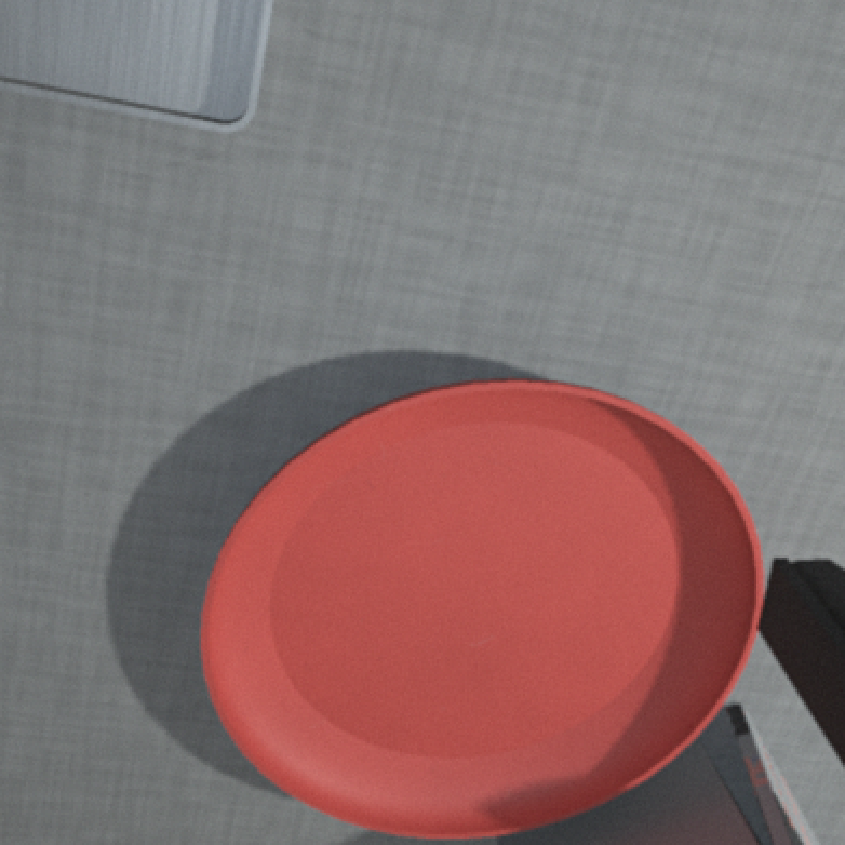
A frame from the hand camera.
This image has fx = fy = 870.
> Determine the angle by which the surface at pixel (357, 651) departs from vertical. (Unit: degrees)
approximately 90°
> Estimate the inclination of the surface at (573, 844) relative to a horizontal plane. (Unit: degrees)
approximately 90°
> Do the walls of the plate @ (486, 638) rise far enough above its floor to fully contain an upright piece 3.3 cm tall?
no
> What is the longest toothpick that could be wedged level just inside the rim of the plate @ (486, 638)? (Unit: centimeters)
approximately 18.3 cm
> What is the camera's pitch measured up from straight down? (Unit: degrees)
approximately 29°
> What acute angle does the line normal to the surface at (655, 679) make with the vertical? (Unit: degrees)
approximately 23°
